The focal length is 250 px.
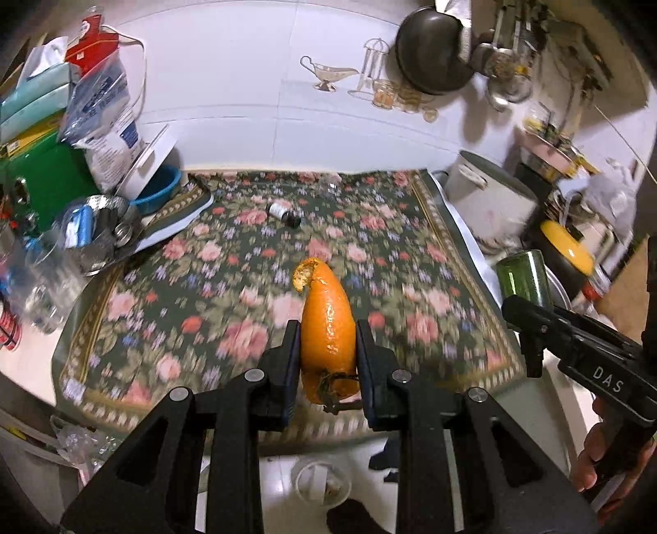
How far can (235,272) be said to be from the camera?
0.354m

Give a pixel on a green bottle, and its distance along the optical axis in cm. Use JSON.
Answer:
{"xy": [524, 277], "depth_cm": 13.1}

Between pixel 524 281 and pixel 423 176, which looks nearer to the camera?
pixel 524 281

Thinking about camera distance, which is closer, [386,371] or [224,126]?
[386,371]

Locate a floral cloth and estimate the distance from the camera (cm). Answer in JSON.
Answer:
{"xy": [411, 230], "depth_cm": 53.4}

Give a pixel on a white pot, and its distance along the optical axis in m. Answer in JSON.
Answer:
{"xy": [489, 201], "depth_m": 0.443}

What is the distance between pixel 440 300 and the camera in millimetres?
395

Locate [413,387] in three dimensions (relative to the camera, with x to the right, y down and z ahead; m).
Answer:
(0.026, 0.037, 0.067)

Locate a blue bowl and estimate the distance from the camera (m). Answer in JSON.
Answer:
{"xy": [162, 191], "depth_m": 0.385}

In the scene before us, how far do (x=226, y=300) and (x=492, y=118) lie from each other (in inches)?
31.02

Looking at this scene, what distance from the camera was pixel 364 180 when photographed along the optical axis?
603 millimetres

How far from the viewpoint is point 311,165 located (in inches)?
22.05

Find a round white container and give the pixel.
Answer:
(325, 485)

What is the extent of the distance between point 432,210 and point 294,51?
46.3 centimetres

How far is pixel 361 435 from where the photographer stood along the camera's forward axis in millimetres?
225

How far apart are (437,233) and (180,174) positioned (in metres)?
0.576

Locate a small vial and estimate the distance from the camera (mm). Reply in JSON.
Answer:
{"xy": [283, 214], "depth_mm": 453}

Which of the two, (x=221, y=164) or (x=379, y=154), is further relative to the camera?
(x=379, y=154)

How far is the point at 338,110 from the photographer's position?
0.473 m

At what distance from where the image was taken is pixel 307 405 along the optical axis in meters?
0.242

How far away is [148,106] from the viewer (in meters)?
0.349

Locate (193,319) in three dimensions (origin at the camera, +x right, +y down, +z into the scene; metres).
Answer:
(-0.172, 0.069, 0.282)

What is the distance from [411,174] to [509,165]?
1.220 ft
